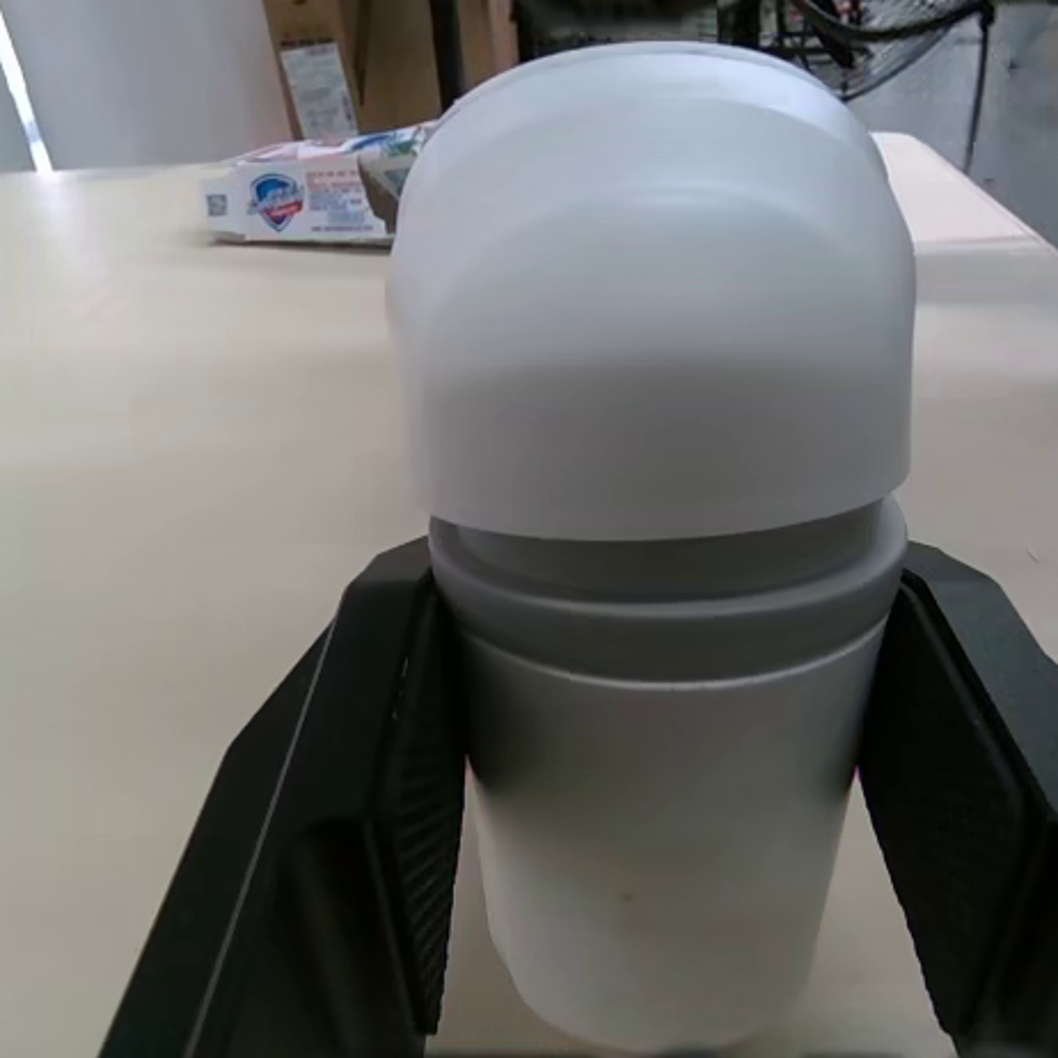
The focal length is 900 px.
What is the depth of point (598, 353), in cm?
6.2
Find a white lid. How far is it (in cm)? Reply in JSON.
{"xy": [653, 285], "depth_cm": 6.2}
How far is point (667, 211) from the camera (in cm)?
6.3
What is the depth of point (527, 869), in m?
0.088
